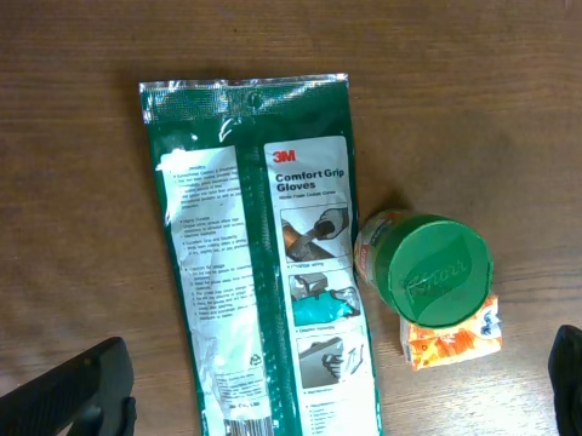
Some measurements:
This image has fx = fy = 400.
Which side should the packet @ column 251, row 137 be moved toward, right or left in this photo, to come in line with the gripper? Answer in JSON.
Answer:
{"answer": "right"}
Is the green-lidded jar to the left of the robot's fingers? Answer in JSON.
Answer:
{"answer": false}
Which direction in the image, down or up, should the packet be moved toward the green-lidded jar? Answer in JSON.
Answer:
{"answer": "down"}
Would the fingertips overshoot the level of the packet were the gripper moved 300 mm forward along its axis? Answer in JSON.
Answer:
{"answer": true}
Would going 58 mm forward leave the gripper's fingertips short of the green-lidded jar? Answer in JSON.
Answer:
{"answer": true}
